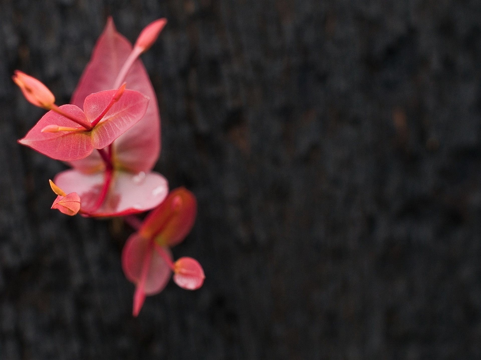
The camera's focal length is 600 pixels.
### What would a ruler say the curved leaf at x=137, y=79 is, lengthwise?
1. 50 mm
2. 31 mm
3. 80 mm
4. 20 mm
1.

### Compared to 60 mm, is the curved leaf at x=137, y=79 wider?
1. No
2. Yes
1.

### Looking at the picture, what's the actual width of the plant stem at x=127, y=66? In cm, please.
0.2 cm

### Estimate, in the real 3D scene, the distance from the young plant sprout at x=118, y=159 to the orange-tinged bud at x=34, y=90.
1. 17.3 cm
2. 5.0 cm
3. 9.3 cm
2.

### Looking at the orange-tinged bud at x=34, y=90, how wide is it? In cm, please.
0.6 cm

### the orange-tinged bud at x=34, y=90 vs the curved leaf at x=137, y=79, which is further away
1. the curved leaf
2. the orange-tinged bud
1.

